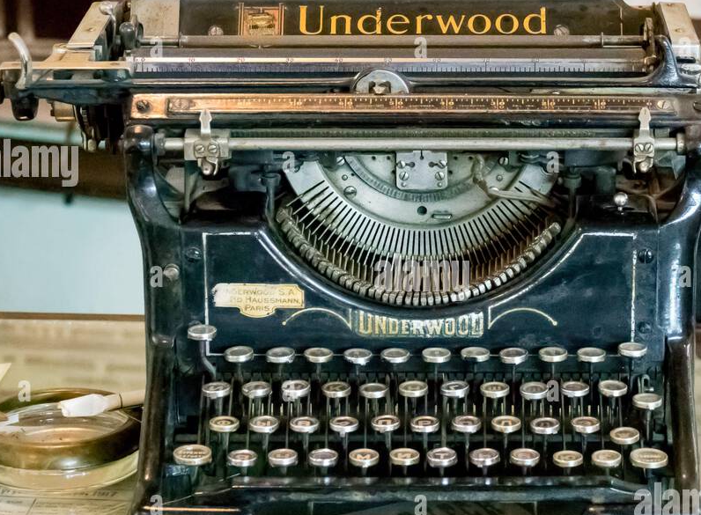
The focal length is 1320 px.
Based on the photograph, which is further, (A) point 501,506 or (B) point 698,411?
(B) point 698,411

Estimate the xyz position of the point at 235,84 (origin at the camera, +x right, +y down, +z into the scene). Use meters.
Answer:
(-0.20, -0.30, 2.31)

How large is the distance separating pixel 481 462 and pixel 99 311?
8.20ft

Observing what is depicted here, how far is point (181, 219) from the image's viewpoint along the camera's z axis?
91.1 inches

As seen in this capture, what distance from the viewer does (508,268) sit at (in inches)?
92.2

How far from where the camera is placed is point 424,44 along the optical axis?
242 centimetres

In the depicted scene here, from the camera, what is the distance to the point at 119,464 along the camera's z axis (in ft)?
7.97

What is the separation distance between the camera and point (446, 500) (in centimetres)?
214

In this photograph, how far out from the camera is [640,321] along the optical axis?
2.29 metres

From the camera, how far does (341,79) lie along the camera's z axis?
2.34m

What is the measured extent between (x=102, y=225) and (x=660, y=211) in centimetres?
242

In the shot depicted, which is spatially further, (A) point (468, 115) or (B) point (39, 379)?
(B) point (39, 379)

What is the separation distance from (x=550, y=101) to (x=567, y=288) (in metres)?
0.33

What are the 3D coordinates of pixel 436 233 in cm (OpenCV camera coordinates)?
(16, -4, 241)

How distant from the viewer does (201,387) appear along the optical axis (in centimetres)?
231

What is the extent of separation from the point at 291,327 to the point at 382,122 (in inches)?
15.9

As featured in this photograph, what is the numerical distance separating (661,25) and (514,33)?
0.88 ft

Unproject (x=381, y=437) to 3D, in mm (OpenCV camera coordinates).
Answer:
(54, 312, 2274)

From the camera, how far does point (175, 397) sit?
7.58 ft

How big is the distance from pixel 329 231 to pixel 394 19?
42 centimetres
